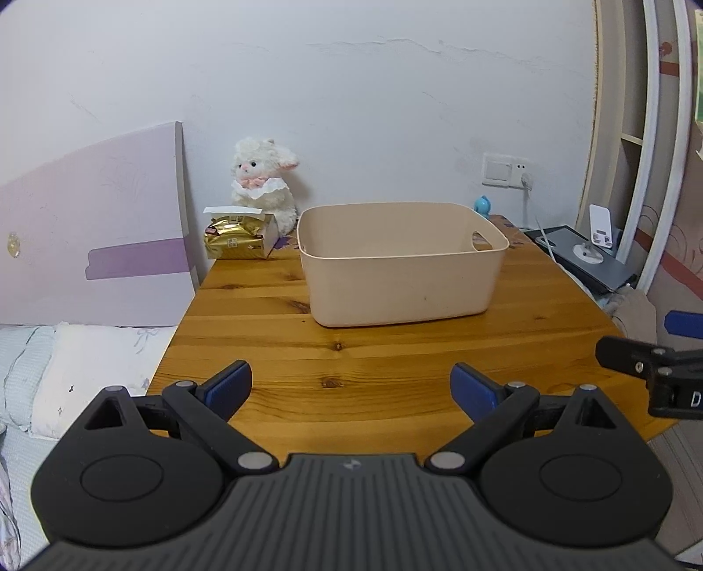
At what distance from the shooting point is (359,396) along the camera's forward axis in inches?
14.29

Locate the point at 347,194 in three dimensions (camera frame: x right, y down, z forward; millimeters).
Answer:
(-14, -241, 834)

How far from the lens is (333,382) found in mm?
381

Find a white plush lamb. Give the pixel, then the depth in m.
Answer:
[262, 185], 0.682 m

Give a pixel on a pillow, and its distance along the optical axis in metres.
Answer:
(88,365), 0.684 metres

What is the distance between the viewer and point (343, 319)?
1.454 feet

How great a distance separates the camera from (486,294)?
446mm

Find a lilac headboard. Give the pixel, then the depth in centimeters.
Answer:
(92, 237), 71.1 centimeters

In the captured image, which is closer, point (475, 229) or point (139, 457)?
point (139, 457)

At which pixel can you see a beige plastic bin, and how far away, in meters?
[402,281], 0.409 meters

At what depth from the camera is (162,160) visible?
26.36 inches

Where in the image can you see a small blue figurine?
(483, 207)

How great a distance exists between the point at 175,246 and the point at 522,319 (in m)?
0.79

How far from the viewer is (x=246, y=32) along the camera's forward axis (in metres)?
0.58

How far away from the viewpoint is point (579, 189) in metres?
0.85

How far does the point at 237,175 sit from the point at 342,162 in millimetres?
262

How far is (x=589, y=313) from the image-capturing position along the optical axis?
1.570 feet

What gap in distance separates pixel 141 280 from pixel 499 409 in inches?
36.79

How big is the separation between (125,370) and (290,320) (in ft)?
1.85

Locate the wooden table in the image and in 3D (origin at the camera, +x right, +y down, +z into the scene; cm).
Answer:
(273, 352), at (-10.7, 8.7, 42.7)

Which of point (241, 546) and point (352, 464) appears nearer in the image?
point (241, 546)

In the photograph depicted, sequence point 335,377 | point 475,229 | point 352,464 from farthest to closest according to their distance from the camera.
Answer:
1. point 475,229
2. point 335,377
3. point 352,464

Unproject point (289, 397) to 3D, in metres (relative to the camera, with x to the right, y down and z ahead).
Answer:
(-0.073, 0.128, 0.361)
